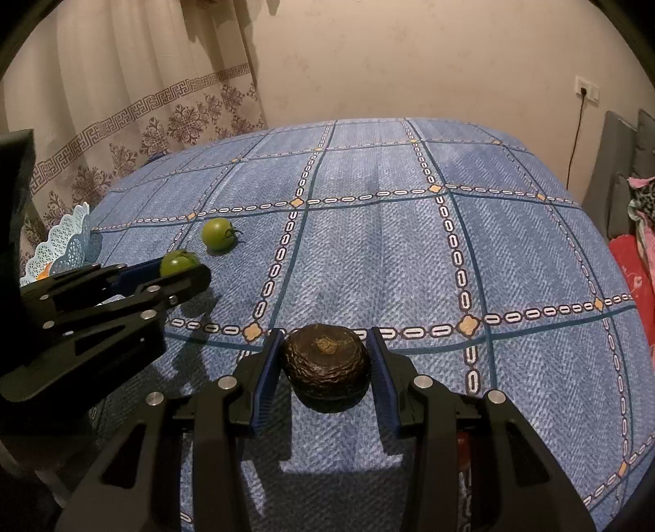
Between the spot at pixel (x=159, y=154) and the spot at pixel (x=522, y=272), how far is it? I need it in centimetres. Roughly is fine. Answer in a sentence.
Going straight from the spot at pixel (x=522, y=272) to the spot at pixel (x=159, y=154) covers 74cm.
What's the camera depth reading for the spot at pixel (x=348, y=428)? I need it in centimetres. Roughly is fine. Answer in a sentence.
The spot at pixel (x=348, y=428) has a depth from the camera of 10cm.
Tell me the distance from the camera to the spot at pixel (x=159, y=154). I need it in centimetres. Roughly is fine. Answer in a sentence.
Relative to the camera, the spot at pixel (x=159, y=154) sits at a depth of 50cm.
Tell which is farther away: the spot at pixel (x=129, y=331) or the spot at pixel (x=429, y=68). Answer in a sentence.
Given the spot at pixel (x=129, y=331) and the spot at pixel (x=429, y=68), the farther one from the lens is the spot at pixel (x=429, y=68).
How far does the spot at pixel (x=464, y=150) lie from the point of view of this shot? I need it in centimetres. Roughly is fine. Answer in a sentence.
Measured from the camera, the spot at pixel (x=464, y=150) is 25cm away.
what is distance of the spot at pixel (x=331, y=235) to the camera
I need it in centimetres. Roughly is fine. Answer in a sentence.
The spot at pixel (x=331, y=235) appears at a camera distance of 19cm.
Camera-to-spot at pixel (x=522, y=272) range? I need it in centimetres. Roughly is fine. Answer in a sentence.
The distance from the camera to the spot at pixel (x=522, y=272) comes out to 13cm.
